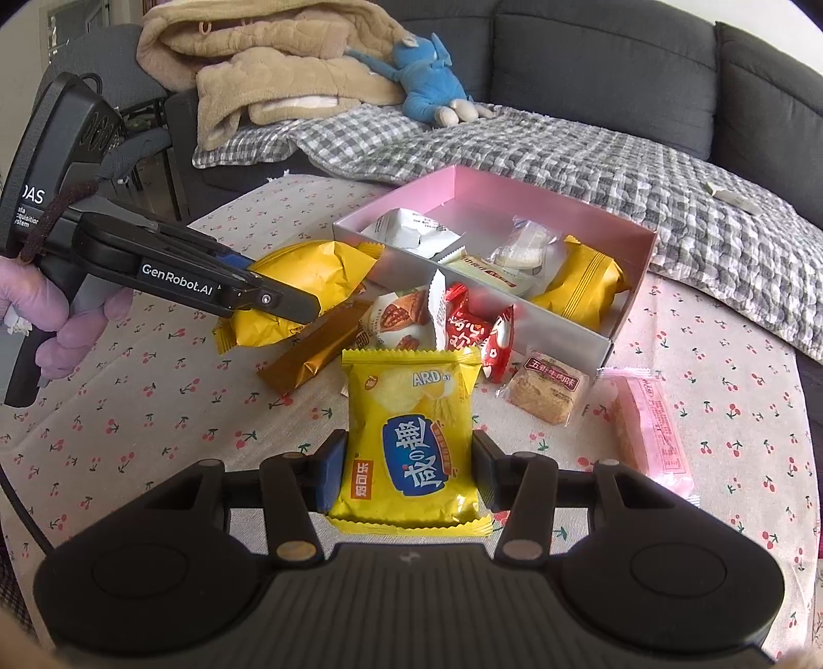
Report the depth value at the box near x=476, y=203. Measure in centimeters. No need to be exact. 43 centimeters
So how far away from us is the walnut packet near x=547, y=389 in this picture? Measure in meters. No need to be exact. 0.21 meters
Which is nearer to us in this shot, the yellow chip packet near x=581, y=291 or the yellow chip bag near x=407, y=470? the yellow chip bag
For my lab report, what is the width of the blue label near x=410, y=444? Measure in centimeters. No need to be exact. 2 centimeters
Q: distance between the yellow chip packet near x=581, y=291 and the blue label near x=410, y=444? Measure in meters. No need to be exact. 0.19 meters
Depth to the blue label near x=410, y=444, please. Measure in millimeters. 124 millimeters
